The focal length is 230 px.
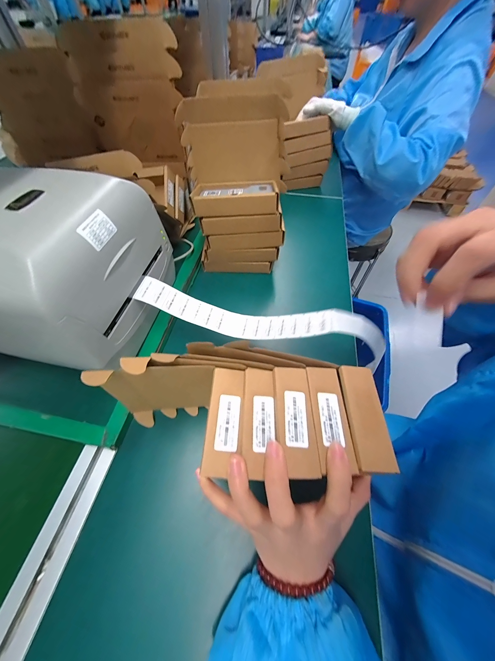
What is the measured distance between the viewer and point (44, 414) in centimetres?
28.5

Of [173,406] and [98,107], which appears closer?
[173,406]

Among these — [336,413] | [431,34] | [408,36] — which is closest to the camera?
[336,413]

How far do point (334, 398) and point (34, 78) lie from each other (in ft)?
1.995

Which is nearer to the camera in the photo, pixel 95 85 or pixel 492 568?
pixel 492 568

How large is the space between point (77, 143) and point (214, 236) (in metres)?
0.295

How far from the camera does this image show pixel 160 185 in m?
0.397

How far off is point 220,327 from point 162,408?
0.129m

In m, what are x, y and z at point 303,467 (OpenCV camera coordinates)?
(0.038, 0.093, 0.156)

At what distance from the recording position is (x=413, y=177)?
51.0 cm

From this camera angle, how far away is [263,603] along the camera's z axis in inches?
7.00

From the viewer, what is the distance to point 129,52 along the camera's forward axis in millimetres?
318

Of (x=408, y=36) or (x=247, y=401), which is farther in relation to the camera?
(x=408, y=36)

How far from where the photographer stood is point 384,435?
172 millimetres

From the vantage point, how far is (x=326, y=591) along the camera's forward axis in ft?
0.600

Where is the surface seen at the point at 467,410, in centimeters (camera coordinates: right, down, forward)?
(22.8, 8.2, 23.9)

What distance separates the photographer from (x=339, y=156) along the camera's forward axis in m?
0.709

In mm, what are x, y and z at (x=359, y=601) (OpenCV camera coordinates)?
(104, 250, 213)

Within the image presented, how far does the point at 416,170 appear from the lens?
19.64 inches

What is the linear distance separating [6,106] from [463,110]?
858mm

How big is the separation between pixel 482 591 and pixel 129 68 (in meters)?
0.662

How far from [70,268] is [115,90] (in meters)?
0.310

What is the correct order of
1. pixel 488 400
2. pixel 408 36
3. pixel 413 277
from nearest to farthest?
pixel 413 277 < pixel 488 400 < pixel 408 36
